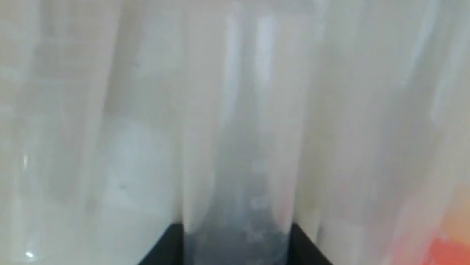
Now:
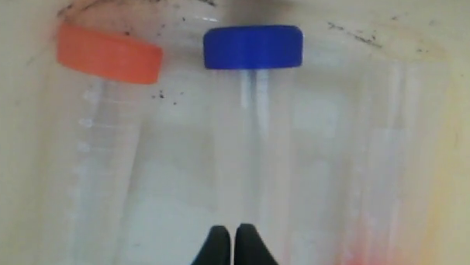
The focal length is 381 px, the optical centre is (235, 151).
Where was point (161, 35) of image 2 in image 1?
out of view
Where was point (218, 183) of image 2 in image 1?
[239, 107]
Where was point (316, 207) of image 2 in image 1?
[383, 152]
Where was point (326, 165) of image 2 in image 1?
[414, 88]
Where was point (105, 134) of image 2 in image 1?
[60, 17]
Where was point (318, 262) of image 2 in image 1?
[372, 225]
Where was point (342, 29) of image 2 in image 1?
out of view
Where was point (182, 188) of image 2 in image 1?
[184, 112]
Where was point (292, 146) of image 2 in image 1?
[363, 54]
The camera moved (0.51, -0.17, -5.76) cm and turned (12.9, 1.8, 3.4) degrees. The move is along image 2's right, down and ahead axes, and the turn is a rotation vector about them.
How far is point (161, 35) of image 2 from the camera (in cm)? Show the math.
Same point in image 1: out of view, so can't triangulate
Depth ≈ 14.8 cm
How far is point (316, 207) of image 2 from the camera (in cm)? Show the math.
Same point in image 1: (383, 152)
Lens distortion: small
Without the rotation = (383, 152) rotated by (-12.9, -1.8, -3.4) degrees = (375, 230)
Shift in x = 375 - 316 = 59 px
Pixels from centre = 375 - 235 = 140 px
Depth = (focal length * move right - pixels from centre * move ahead) / shift = (381 * 0.51 - 140 * (-5.76)) / 59 = (194.31 - (-806.4)) / 59 = 1000.71 / 59 = 17.0 cm
